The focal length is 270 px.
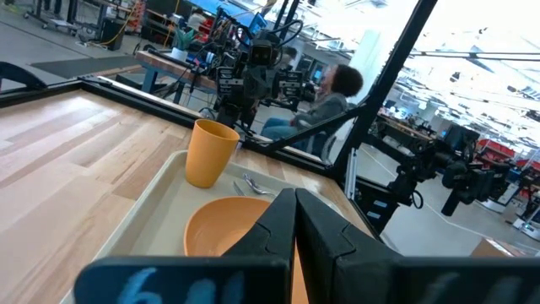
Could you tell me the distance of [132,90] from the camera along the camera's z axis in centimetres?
76.3

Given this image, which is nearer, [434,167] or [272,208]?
[272,208]

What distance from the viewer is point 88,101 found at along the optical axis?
609 mm

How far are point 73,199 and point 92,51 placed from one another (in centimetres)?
484.1

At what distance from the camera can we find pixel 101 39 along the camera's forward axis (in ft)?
15.39

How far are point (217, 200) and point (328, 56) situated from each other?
519.8 centimetres

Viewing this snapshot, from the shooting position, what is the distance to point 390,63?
28.18 inches

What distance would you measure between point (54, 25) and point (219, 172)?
5725mm

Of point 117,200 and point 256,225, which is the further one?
point 117,200

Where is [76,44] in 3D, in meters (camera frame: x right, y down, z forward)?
(-3.042, -1.709, 4.205)

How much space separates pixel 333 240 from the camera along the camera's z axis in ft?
0.21

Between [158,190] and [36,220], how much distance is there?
0.14 m

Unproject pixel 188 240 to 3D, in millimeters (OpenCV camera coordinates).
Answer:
(-94, 98, 309)

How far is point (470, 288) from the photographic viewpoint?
3.6 cm

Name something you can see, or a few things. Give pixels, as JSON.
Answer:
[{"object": "seated person", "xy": [325, 97]}]

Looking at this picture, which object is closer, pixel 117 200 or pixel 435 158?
pixel 117 200

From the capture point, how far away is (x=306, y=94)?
63.6 cm

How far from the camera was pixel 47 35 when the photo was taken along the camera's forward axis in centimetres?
395.6
